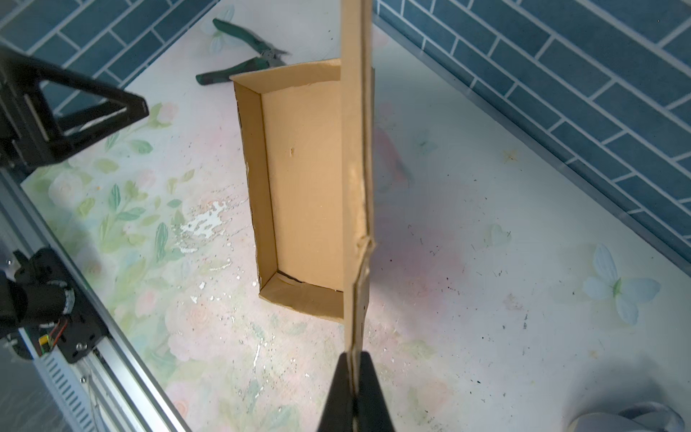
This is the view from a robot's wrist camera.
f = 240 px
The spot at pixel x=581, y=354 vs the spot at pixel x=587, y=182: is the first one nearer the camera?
Yes
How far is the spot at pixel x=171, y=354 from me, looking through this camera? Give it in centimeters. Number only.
41
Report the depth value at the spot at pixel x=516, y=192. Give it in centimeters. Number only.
42
